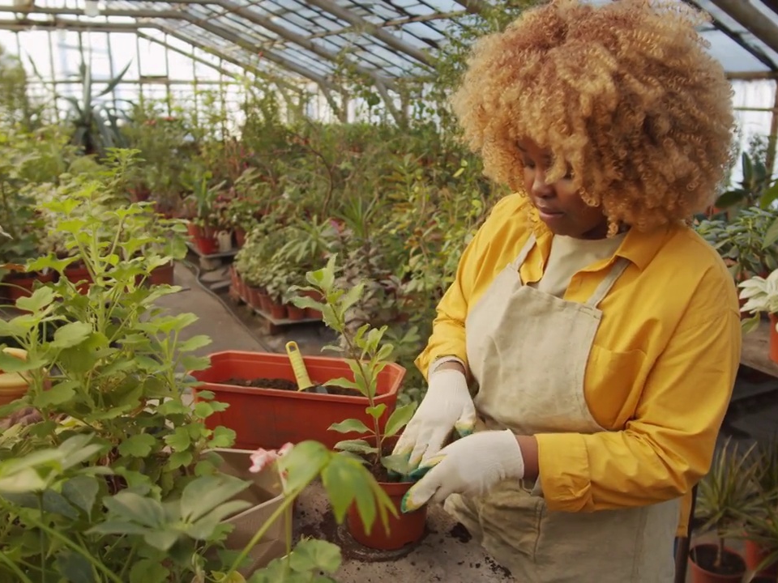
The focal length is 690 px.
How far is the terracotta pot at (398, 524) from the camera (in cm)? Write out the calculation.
Opposite edges: (346, 516), (427, 516)
Physical size: about 13.4 cm
Apparent size = 427 - 346 = 81 px
Distance = focal length * physical size / apparent size = 690 * 13.4 / 81 = 114.1 cm
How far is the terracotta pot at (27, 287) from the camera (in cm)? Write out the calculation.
Opposite edges: (7, 294), (53, 275)
Physical size: about 19.6 cm
Apparent size = sqrt((53 - 7)^2 + (294 - 275)^2) = 50 px
Distance = focal length * physical size / apparent size = 690 * 19.6 / 50 = 270.5 cm
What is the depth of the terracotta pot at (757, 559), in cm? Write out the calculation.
Opposite edges: (752, 540), (763, 577)
Physical size: about 13.7 cm
Apparent size = sqrt((763 - 752)^2 + (577 - 540)^2) = 39 px
Distance = focal length * physical size / apparent size = 690 * 13.7 / 39 = 242.4 cm
